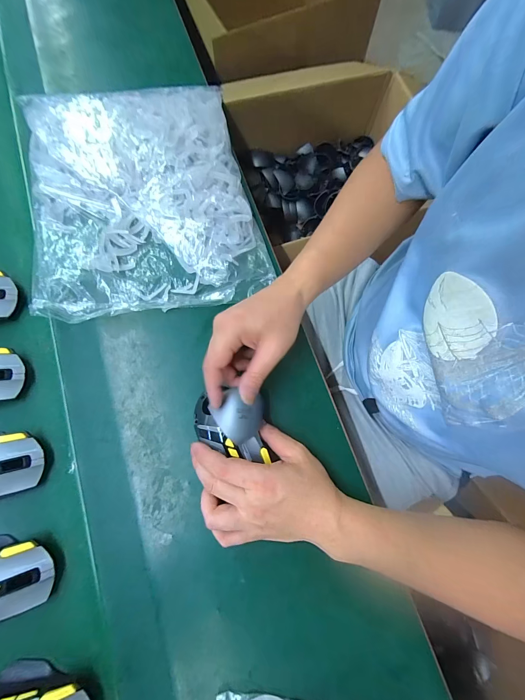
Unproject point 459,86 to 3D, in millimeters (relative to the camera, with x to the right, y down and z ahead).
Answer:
(154, -206, 237)

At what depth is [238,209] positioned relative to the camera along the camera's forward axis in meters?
0.419

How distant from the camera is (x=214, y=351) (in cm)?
30.6

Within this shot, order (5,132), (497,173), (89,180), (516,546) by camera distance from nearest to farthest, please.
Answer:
(497,173), (516,546), (89,180), (5,132)

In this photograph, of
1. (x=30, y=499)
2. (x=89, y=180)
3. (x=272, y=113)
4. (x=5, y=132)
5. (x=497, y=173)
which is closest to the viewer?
(x=497, y=173)

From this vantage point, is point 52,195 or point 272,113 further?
point 272,113

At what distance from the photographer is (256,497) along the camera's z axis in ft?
0.942

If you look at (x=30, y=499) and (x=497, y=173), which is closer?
(x=497, y=173)

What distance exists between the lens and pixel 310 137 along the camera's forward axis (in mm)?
762

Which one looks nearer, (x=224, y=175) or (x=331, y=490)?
(x=331, y=490)

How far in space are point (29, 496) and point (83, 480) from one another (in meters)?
0.056

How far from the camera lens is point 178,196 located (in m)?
0.411

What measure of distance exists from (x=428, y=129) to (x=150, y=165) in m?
0.335

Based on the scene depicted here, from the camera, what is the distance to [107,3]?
1.909 feet

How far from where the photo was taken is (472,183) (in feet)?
0.767

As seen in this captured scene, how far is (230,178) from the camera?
0.429 metres

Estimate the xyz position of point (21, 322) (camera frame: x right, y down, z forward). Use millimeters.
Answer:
(-307, -35, 385)

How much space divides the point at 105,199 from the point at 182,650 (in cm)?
52.9

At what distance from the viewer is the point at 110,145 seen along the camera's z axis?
41.4cm

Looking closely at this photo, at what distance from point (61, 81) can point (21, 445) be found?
586 millimetres

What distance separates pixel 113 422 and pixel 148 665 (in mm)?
238

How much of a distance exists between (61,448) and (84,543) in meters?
0.105

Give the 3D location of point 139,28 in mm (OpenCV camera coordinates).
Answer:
(-234, -610, 574)
